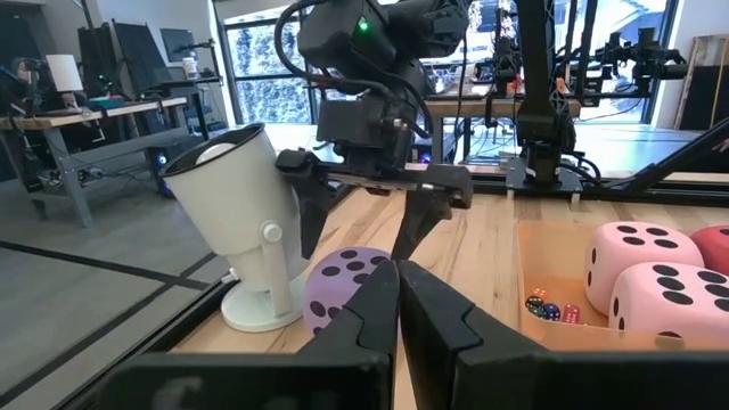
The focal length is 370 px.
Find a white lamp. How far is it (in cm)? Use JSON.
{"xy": [229, 187], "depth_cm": 32.7}
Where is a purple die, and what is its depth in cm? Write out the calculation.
Location: (340, 273)
Opposite edges: (303, 315), (365, 247)
Span in pixels = sqrt((365 - 303)**2 + (315 - 247)**2) = 92 px
Real span ~ 8.8 cm
Depth = focal length * real span / span in pixels = 370 * 8.8 / 92 = 35.4 cm
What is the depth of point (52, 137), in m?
2.675
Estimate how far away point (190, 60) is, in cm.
359.8
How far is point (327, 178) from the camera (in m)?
0.356
